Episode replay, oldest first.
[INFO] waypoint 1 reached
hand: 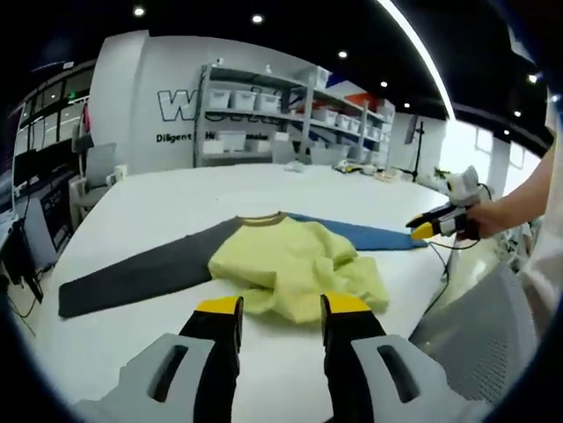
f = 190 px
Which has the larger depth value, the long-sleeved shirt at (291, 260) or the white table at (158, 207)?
the white table
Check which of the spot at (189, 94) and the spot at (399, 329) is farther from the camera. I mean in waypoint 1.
the spot at (189, 94)
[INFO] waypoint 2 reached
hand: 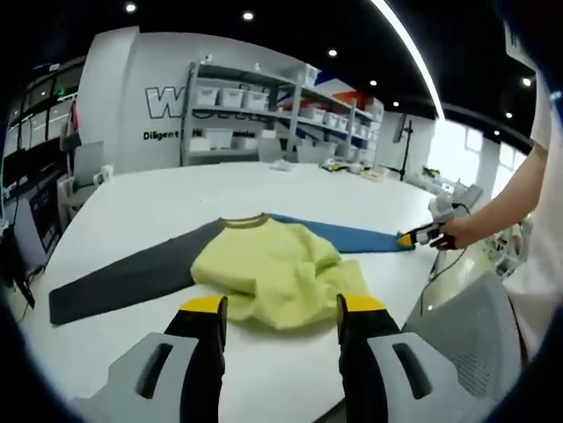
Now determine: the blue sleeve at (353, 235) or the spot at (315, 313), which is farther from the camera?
the blue sleeve at (353, 235)
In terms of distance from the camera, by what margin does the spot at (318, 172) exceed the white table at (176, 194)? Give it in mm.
692mm
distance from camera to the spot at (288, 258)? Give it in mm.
352mm
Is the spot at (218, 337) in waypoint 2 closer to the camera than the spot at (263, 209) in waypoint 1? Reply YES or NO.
YES
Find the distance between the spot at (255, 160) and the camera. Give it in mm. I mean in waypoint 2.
2575mm
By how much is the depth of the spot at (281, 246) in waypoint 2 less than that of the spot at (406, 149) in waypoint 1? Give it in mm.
3887mm
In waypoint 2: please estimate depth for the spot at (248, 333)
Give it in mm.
199mm
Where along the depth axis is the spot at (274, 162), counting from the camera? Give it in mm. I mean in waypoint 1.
2319mm
